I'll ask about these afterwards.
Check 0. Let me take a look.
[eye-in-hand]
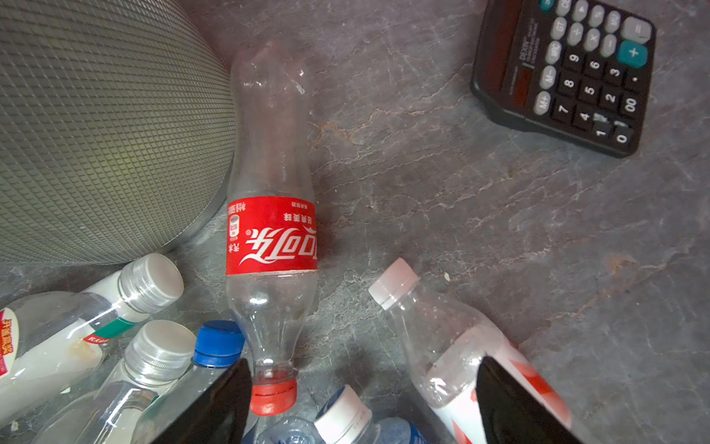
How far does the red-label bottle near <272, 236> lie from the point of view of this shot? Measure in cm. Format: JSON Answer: {"estimate_cm": 17.3}
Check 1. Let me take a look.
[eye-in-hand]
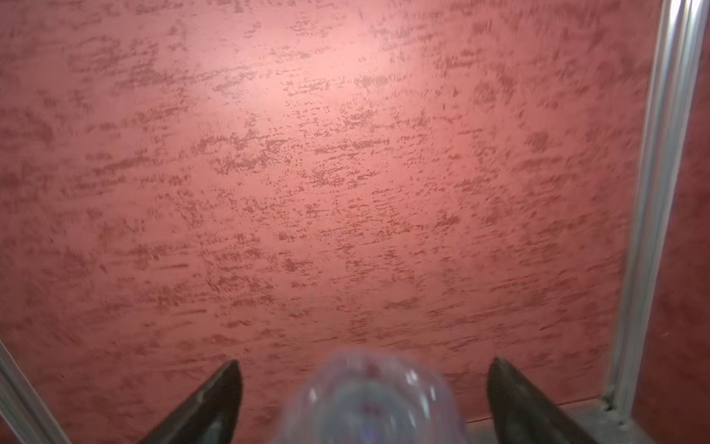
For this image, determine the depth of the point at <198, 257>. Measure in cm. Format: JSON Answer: {"estimate_cm": 46.2}
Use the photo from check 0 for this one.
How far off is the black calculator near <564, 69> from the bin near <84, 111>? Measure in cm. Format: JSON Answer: {"estimate_cm": 31.1}
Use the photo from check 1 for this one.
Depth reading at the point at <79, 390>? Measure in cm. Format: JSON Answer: {"estimate_cm": 54.3}
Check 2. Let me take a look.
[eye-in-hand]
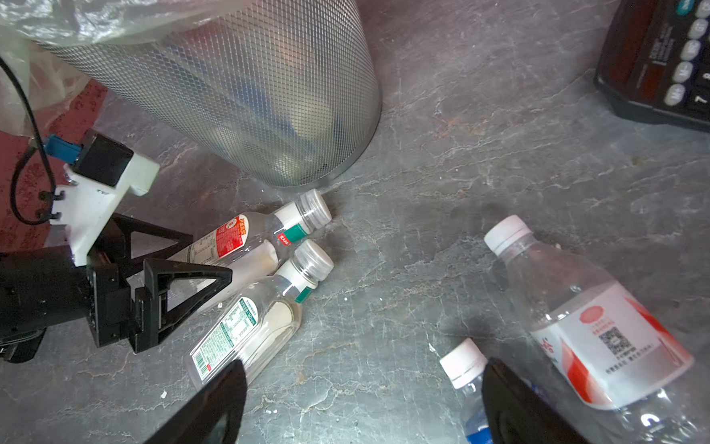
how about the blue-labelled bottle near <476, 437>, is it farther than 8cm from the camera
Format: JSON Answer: {"estimate": true}
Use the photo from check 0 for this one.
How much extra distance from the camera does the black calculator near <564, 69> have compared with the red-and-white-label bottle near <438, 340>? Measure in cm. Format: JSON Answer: {"estimate_cm": 5.3}
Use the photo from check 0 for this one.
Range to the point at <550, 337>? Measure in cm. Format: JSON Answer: {"estimate_cm": 20.0}
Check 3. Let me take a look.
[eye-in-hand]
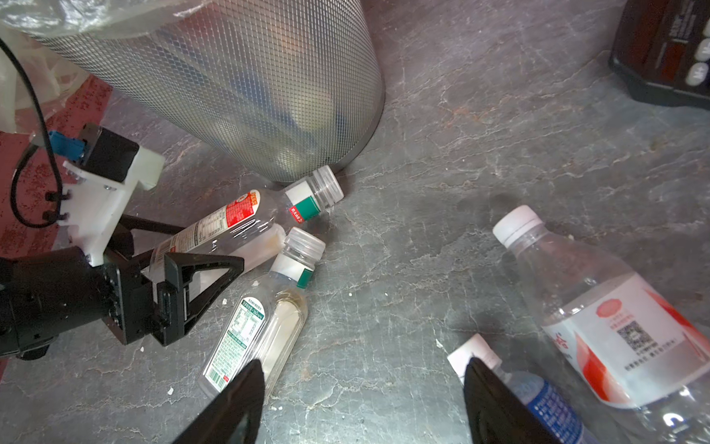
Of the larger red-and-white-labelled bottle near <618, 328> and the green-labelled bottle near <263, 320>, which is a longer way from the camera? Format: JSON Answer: {"estimate": "green-labelled bottle"}
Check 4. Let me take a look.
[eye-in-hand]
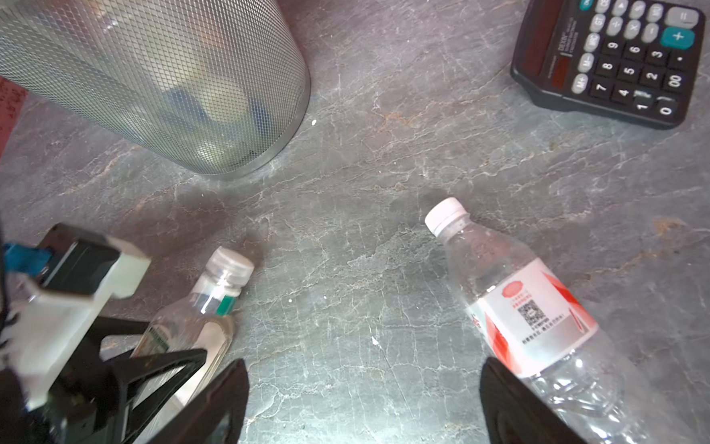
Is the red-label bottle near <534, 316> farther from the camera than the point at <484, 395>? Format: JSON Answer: {"estimate": true}
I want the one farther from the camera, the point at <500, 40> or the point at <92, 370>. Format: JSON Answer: {"estimate": "point at <500, 40>"}
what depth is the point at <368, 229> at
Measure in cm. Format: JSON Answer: {"estimate_cm": 27.9}
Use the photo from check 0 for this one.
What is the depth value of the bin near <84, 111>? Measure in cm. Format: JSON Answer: {"estimate_cm": 12.6}
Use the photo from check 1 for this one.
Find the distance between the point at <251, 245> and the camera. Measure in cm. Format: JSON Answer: {"estimate_cm": 45.8}
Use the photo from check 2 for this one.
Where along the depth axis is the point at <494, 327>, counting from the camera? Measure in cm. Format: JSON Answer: {"estimate_cm": 23.3}
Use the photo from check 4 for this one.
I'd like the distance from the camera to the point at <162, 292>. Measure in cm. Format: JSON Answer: {"estimate_cm": 33.1}
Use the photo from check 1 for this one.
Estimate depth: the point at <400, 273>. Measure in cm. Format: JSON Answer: {"estimate_cm": 48.9}
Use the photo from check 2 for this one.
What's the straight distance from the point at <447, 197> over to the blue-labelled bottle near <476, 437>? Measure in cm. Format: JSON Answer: {"estimate_cm": 18.9}
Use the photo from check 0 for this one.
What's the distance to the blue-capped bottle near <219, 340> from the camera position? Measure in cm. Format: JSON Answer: {"estimate_cm": 18.2}
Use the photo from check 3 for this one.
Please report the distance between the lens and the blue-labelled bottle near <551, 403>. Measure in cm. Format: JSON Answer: {"estimate_cm": 16.0}
